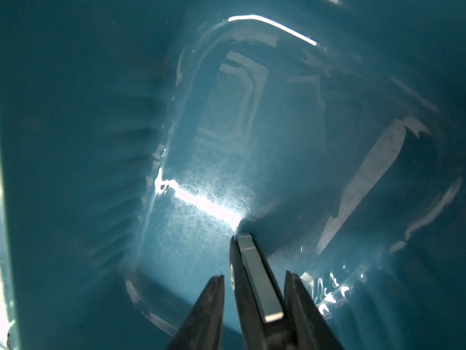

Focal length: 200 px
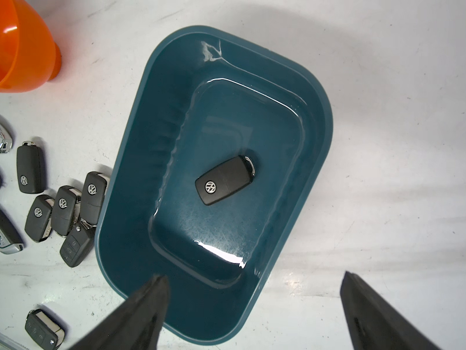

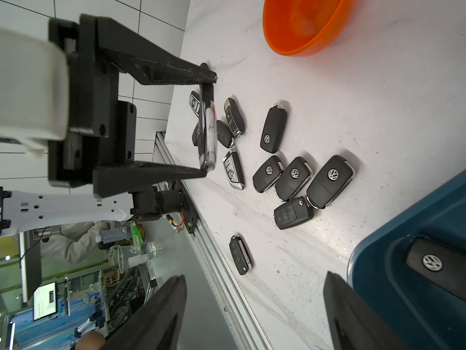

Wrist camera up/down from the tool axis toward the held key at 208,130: Up.
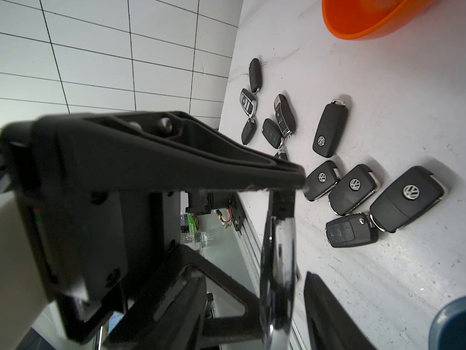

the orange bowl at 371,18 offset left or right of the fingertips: Right by 12.1 centimetres.
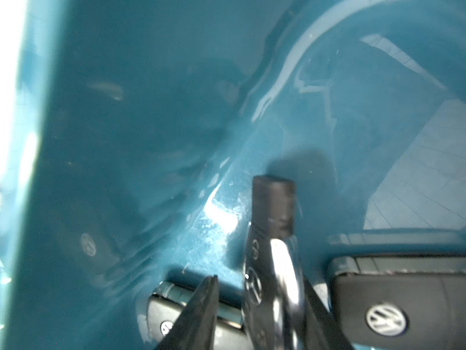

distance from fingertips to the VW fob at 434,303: 7.0 centimetres.
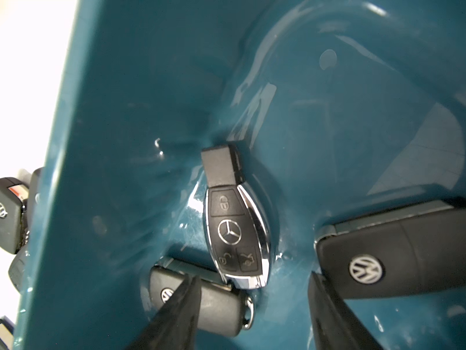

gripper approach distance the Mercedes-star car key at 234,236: 1.5 centimetres.
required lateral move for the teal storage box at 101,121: Left.
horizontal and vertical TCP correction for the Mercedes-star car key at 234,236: Left by 1.0 centimetres; up by 1.6 centimetres.
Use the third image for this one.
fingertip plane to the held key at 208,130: 9.8 centimetres.
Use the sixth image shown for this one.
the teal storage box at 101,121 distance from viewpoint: 5.6 centimetres.
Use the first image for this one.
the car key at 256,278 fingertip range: 1.0 centimetres.
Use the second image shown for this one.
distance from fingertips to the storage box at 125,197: 17.6 centimetres.
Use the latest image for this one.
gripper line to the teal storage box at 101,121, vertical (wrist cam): Up by 7.6 centimetres.
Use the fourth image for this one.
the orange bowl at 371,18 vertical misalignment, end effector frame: Up by 13.2 centimetres.
